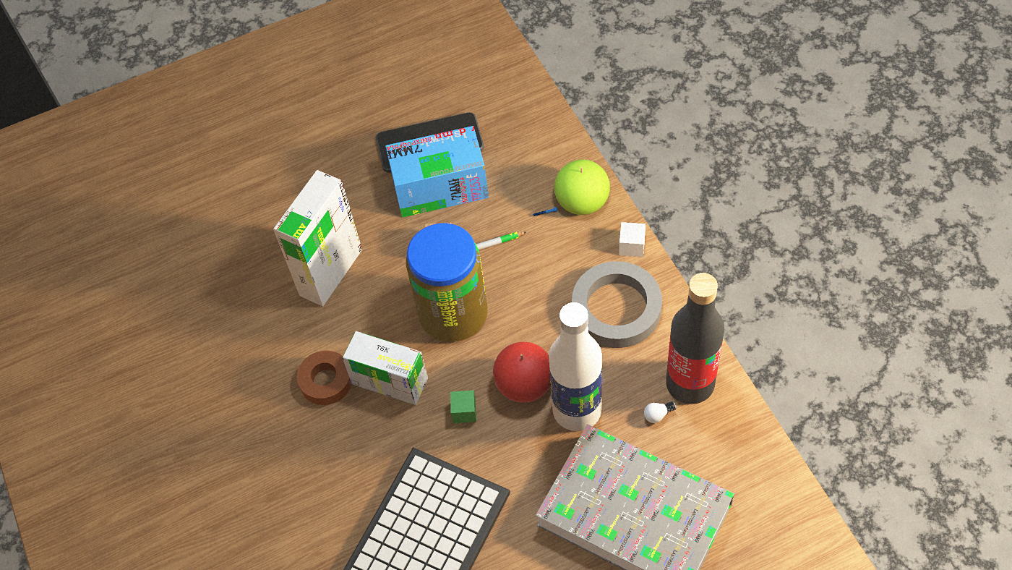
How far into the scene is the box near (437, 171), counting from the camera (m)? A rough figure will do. Around 1.7m.
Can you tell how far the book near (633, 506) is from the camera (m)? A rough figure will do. Around 1.5m.
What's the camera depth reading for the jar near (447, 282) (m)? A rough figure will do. Around 1.5m.
